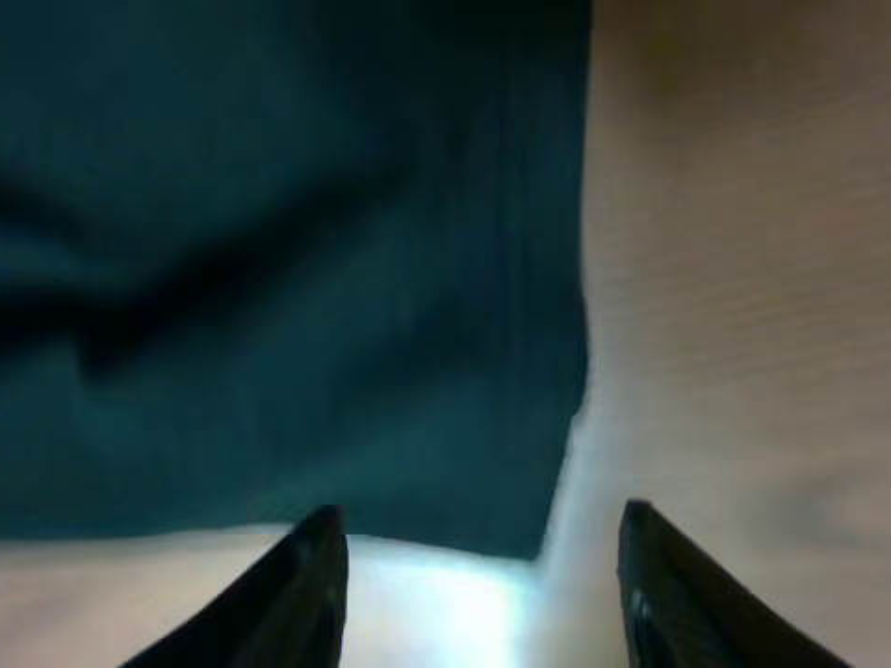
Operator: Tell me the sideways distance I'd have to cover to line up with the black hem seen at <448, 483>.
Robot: Left by 1.0 centimetres.
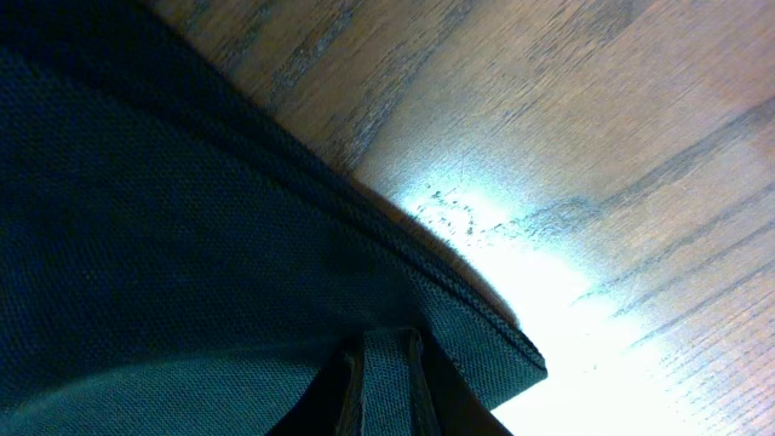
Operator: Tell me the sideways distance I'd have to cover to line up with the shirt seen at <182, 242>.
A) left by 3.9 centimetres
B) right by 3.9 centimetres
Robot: A) left by 3.9 centimetres
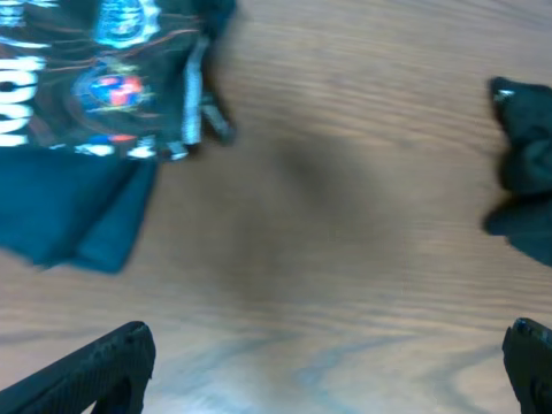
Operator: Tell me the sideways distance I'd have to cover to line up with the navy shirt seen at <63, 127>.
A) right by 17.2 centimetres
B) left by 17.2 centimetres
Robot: B) left by 17.2 centimetres
